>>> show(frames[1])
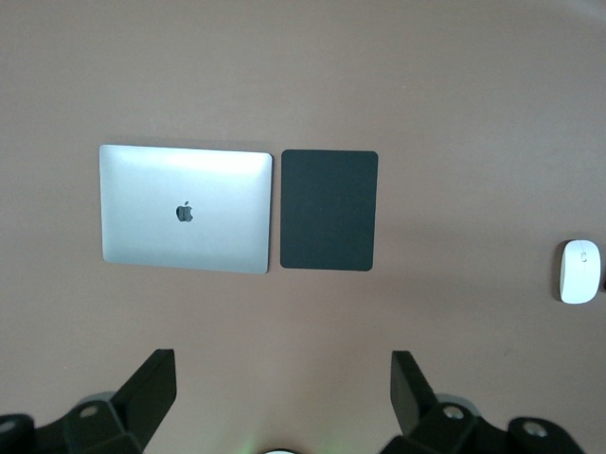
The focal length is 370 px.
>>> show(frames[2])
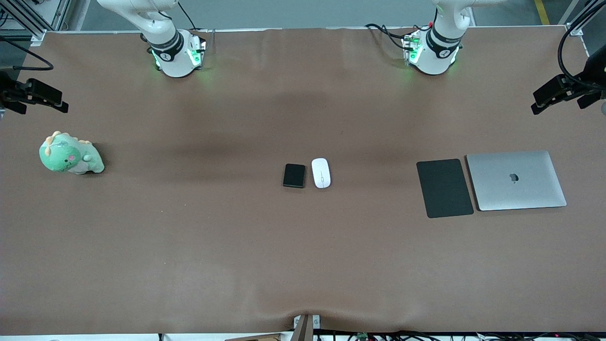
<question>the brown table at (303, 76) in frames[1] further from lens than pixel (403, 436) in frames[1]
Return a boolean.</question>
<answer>true</answer>
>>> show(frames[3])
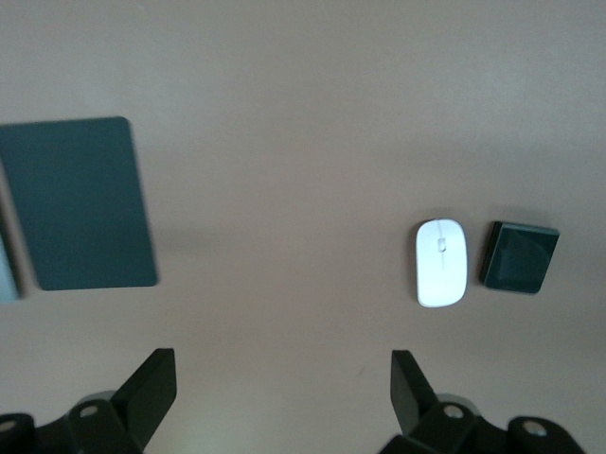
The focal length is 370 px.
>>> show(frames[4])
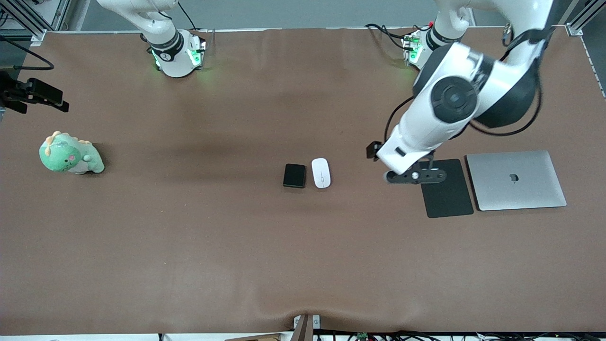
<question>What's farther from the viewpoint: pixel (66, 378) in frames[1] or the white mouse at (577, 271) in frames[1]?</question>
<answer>pixel (66, 378) in frames[1]</answer>
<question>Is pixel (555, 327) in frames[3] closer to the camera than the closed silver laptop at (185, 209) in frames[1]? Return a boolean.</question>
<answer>true</answer>
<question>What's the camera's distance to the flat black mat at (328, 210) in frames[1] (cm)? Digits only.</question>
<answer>64</answer>
